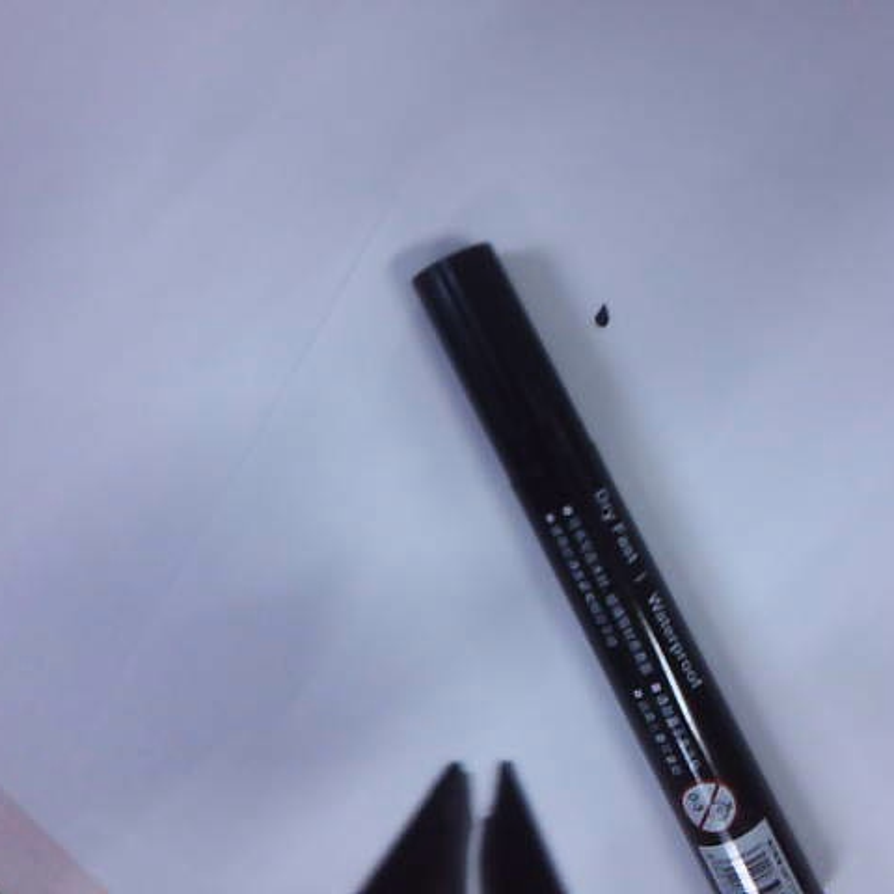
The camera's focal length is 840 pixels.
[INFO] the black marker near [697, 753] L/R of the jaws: Right.
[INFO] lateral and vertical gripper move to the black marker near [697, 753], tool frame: Right: 3 cm, down: 4 cm.
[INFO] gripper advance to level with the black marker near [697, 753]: 3 cm.
